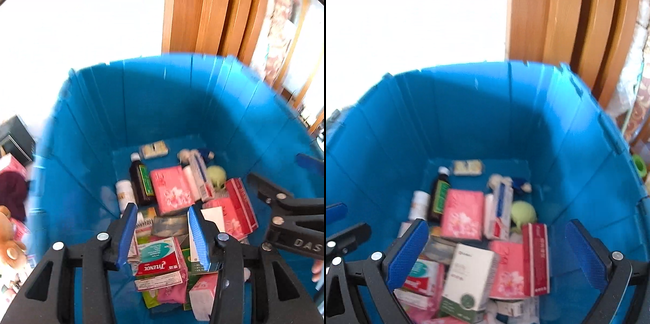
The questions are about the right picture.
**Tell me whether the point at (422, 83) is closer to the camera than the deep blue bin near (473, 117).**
yes

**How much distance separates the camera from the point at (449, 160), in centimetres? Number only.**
42.1

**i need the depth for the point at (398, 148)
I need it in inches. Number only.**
11.9

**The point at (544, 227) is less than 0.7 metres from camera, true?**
yes

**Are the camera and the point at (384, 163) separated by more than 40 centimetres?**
no

